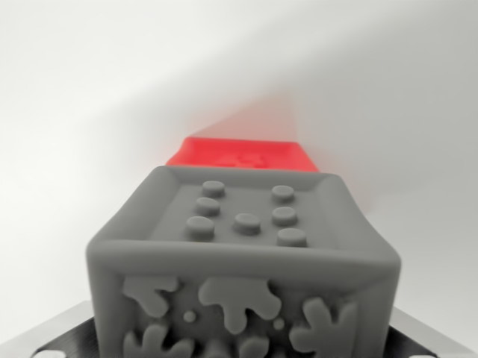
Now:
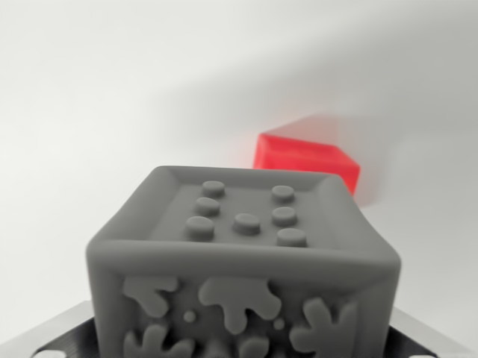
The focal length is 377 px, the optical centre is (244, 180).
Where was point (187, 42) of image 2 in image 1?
[56, 17]
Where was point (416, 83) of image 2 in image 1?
[400, 38]
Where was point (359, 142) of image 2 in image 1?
[328, 132]
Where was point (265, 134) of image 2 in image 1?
[193, 137]
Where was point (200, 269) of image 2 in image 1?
moved
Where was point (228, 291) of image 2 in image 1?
moved
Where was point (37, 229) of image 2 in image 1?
out of view
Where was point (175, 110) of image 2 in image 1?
[59, 117]
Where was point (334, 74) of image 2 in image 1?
[279, 39]
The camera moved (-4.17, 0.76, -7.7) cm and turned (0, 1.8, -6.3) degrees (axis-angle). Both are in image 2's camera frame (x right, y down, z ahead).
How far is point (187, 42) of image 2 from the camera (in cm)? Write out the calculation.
Same point in image 1: (56, 17)
Lens distortion: small
With the camera's turn undone = (56, 17) rotated by (0, -1.8, 6.3) degrees = (60, -6)
Parallax in x = 60 − 187 = -127 px
Pixels from centre = 60 − 244 = -184 px
Depth = (focal length × move right − pixels from centre × move ahead) ÷ parallax = (377 × (-4.17) − (-184) × (-7.7)) ÷ (-127) = (-1572.09 − 1416.8) ÷ (-127) = -2988.89 ÷ (-127) = 23.5 cm
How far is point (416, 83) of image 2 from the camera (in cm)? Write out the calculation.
Same point in image 1: (400, 38)
Lens distortion: small
With the camera's turn undone = (400, 38) rotated by (0, -1.8, 6.3) degrees = (401, 57)
Parallax in y = 57 − 83 = -26 px
Pixels from centre = 57 − 180 = -123 px
Depth = (focal length × move down − pixels from centre × move ahead) ÷ parallax = (377 × 0.76 − (-123) × (-7.7)) ÷ (-26) = (286.52 − 947.1) ÷ (-26) = -660.58 ÷ (-26) = 25.4 cm
